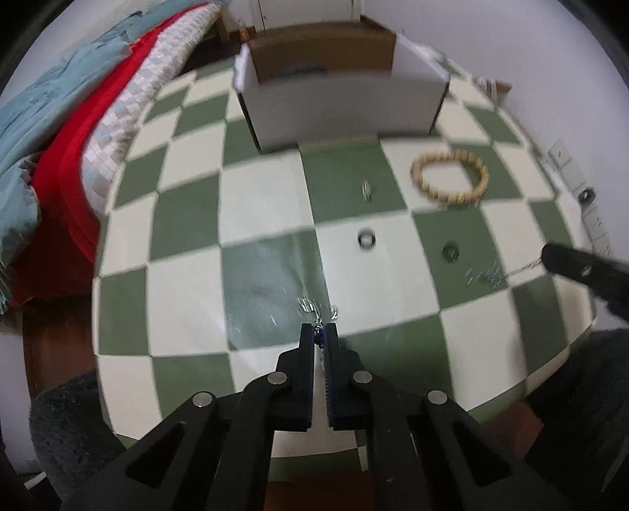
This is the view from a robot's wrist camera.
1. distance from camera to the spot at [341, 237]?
17.2 cm
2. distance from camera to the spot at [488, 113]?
21.7 cm
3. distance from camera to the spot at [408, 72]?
17.1 cm
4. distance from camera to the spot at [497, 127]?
20.8 cm
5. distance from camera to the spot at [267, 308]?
15.9 cm
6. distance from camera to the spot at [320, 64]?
21.1 cm
